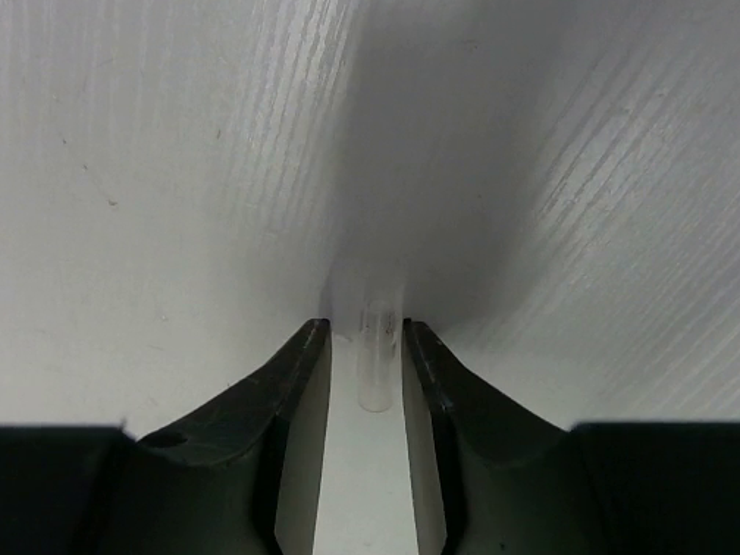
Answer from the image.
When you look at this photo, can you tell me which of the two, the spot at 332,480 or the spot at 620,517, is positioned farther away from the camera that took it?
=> the spot at 332,480
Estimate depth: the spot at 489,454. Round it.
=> 7 centimeters
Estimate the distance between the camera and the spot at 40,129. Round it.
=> 13 centimeters
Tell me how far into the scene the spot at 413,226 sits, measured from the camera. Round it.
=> 13 centimeters
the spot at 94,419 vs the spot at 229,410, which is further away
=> the spot at 94,419
